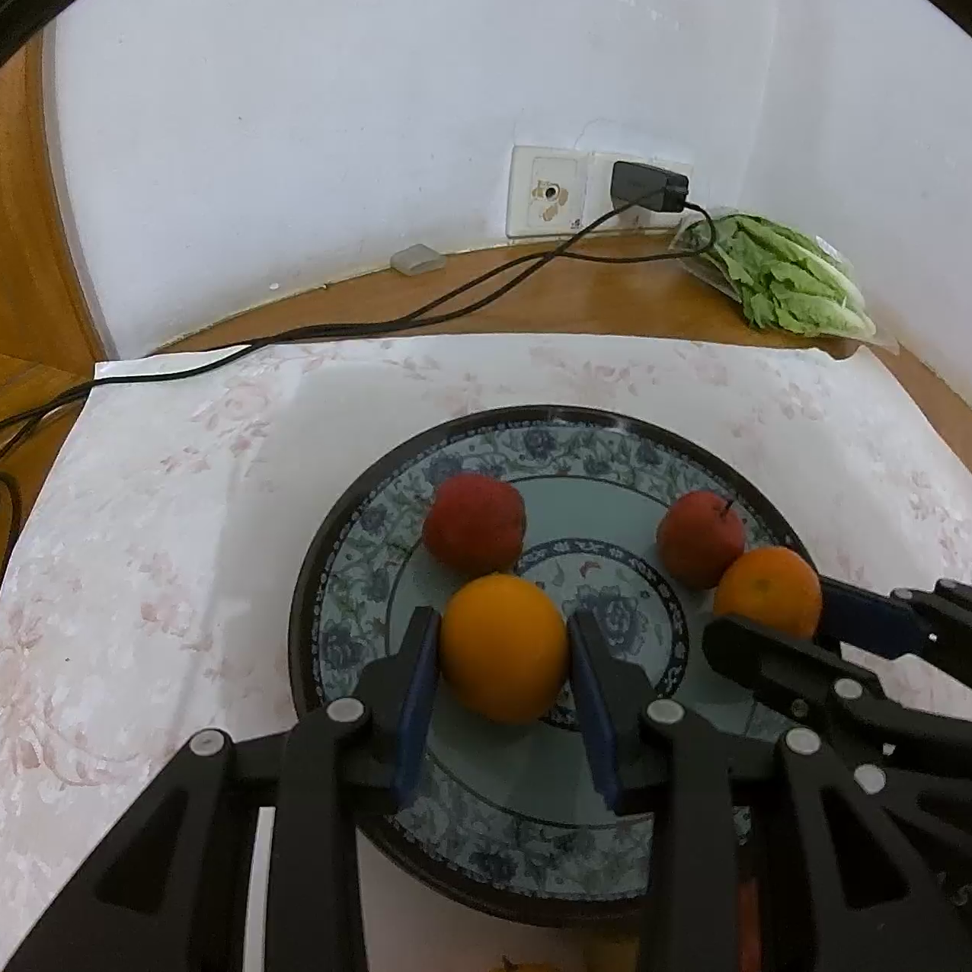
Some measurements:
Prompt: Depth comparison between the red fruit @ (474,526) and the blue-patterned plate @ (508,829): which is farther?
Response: The red fruit

